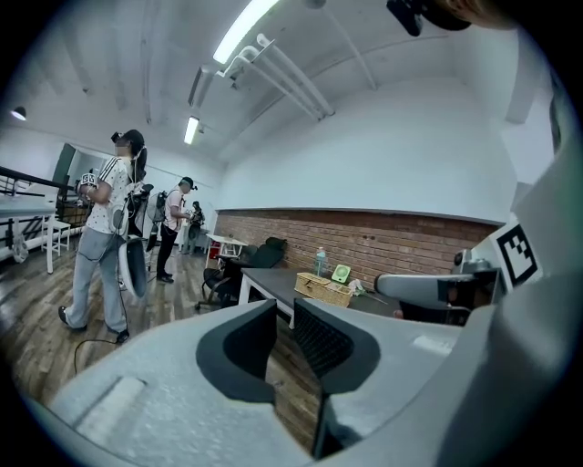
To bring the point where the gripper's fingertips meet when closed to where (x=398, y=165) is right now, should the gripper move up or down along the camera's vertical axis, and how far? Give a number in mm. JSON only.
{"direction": "up", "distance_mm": 610}

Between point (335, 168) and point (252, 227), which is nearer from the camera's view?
point (335, 168)

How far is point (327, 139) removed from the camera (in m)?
1.51

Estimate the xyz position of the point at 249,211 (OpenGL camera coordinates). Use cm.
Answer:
(-86.3, 42.6, -280.0)

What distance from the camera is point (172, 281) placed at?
1.70 metres

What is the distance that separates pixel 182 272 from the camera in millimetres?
2145

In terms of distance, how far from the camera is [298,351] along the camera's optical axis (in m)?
1.09

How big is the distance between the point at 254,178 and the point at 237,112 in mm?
1445

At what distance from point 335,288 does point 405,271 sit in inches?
27.30

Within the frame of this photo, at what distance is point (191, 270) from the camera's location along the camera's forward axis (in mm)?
2374

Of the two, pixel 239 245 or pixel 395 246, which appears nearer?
pixel 395 246

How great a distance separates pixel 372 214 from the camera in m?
1.16

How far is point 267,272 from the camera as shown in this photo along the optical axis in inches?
41.73

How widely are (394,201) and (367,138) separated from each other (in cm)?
74.8

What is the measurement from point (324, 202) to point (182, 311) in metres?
1.98

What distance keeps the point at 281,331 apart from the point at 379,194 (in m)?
1.72

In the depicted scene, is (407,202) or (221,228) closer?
(407,202)

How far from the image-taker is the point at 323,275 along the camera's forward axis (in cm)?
135.0

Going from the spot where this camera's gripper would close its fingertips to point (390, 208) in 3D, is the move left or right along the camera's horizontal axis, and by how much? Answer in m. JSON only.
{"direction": "right", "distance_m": 0.785}

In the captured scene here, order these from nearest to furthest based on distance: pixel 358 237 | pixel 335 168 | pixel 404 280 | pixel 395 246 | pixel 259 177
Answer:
pixel 404 280, pixel 395 246, pixel 358 237, pixel 335 168, pixel 259 177

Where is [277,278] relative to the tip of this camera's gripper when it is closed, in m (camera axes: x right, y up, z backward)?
(-0.100, -0.282, -0.835)

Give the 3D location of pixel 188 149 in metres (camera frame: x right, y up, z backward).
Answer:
(-3.201, 2.583, -3.345)

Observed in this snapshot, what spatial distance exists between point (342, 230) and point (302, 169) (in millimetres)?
957

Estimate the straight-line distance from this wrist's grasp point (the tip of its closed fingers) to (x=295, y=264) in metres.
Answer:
1.61

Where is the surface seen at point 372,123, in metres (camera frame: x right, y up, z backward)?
(0.870, 1.149, -1.114)

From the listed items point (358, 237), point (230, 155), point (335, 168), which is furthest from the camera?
point (230, 155)

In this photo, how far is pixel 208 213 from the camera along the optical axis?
13.813 ft
